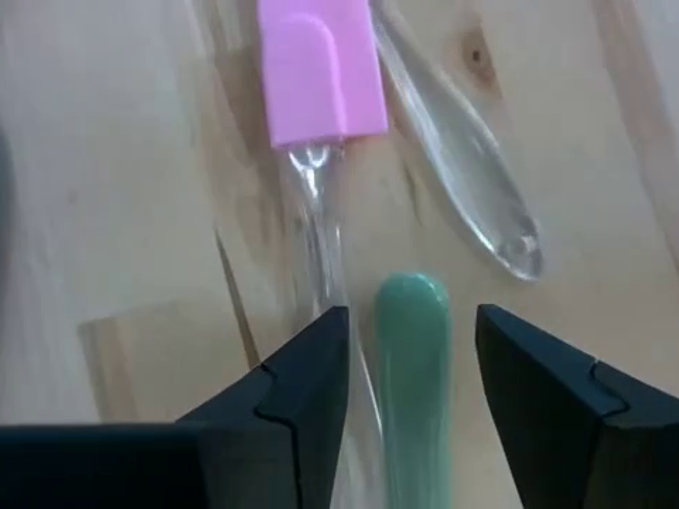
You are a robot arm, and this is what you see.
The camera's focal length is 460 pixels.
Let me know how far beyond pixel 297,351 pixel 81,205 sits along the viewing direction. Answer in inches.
2.1 inches
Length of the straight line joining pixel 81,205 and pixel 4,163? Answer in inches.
1.0 inches
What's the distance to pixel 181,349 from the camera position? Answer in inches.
5.1 inches
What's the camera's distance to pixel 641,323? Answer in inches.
4.7 inches
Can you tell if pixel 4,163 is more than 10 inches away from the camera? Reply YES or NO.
NO
